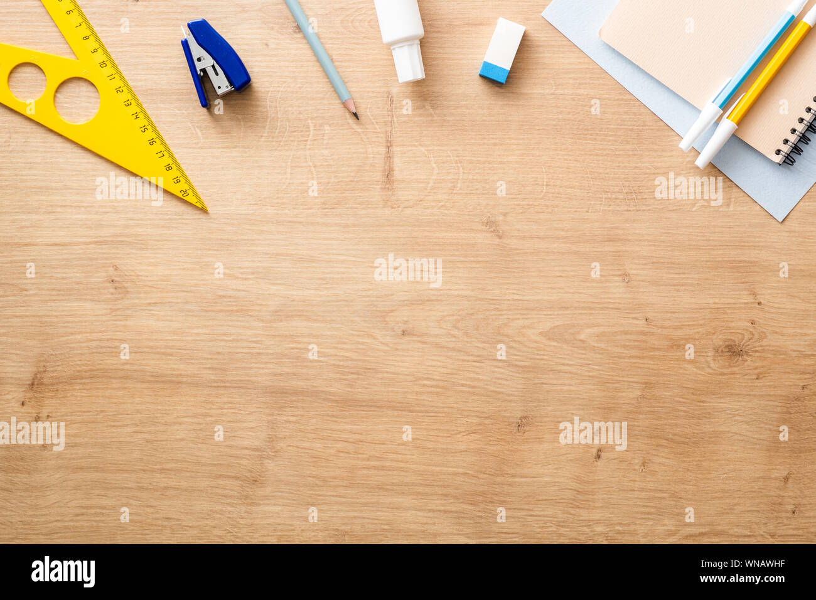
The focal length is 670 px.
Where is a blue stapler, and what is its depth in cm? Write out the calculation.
Pixel: (213, 60)
Edges: (187, 23), (233, 91)
Apparent size = √((233 − 187)² + (91 − 23)²) = 82 px
Physical size ≈ 4.9 cm
Distance = focal length × physical size / apparent size = 670 × 4.9 / 82 = 40.0 cm
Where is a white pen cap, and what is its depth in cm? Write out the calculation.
Pixel: (717, 143)
Edges: (699, 166), (732, 121)
Apparent size = √((732 − 699)² + (166 − 121)²) = 56 px
Physical size ≈ 3.4 cm
Distance = focal length × physical size / apparent size = 670 × 3.4 / 56 = 40.7 cm
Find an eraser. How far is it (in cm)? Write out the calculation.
Pixel: (502, 51)
Edges: (491, 78), (513, 22)
Apparent size = √((513 − 491)² + (78 − 22)²) = 60 px
Physical size ≈ 3.7 cm
Distance = focal length × physical size / apparent size = 670 × 3.7 / 60 = 41.3 cm
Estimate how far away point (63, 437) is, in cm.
41.7
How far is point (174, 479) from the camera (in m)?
0.418
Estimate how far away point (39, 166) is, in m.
0.415
